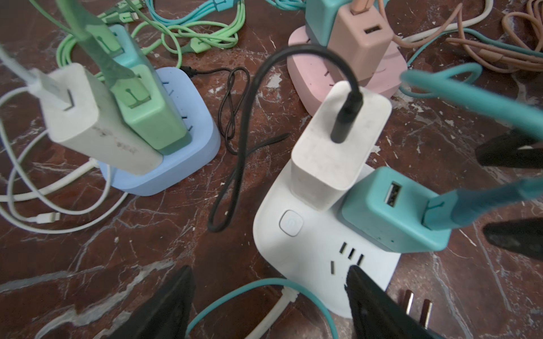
camera to the white charger at (338, 147) longer than camera to the pink socket at (303, 76)? Answer yes or no.
Answer:
No.
Which of the spot at pixel (352, 280) or the spot at pixel (457, 180) is the shorter distance from the camera?
Answer:
The spot at pixel (352, 280), it seems.
Determine the additional camera distance of the spot at pixel (261, 136) over the spot at pixel (339, 17). Report lengths in mm.
Answer:
Approximately 56 mm.
how far is the spot at pixel (92, 87) from the pink socket at (303, 76) in real life
Report lengths in mm.
Answer:
Just about 153 mm.
Quick one: depth of the blue socket at (191, 147)? Report lengths in mm.
Answer:
It's about 158 mm away.
